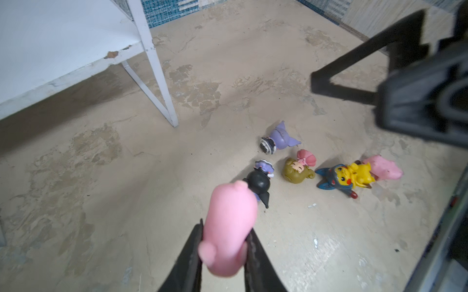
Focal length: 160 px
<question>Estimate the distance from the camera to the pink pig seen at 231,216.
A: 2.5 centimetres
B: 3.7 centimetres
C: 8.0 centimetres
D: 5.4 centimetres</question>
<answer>C</answer>
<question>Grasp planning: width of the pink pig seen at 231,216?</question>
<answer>2.2 centimetres</answer>
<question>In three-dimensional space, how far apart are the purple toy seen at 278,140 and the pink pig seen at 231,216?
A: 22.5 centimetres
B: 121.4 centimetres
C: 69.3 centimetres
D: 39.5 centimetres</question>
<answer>A</answer>
